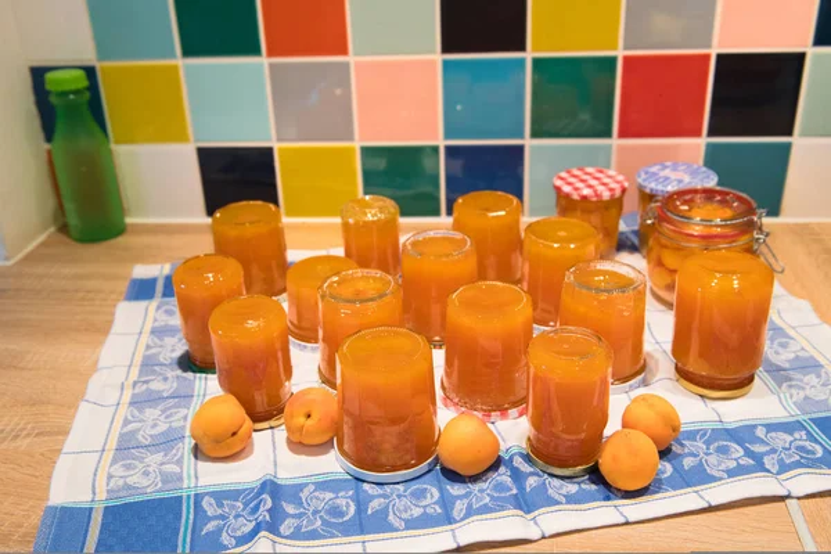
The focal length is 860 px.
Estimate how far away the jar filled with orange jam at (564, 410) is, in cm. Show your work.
Edges: (571, 326), (568, 476)
Actual span ≈ 16.4 cm
Span in the image = √((571 - 568)² + (476 - 326)²) = 150 px
Depth = focal length × actual span / span in the image = 860 × 16.4 / 150 = 94.0 cm
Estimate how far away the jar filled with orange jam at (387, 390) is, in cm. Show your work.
Edges: (388, 326), (388, 472)
Actual span ≈ 16.0 cm
Span in the image = 472 - 326 = 146 px
Depth = focal length × actual span / span in the image = 860 × 16.0 / 146 = 94.2 cm
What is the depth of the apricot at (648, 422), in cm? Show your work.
Edges: (628, 404), (678, 435)
Actual span ≈ 6.7 cm
Span in the image = √((678 - 628)² + (435 - 404)²) = 59 px
Depth = focal length × actual span / span in the image = 860 × 6.7 / 59 = 97.7 cm
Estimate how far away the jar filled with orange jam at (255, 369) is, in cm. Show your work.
Edges: (246, 294), (262, 427)
Actual span ≈ 16.2 cm
Span in the image = √((262 - 246)² + (427 - 294)²) = 134 px
Depth = focal length × actual span / span in the image = 860 × 16.2 / 134 = 104.0 cm
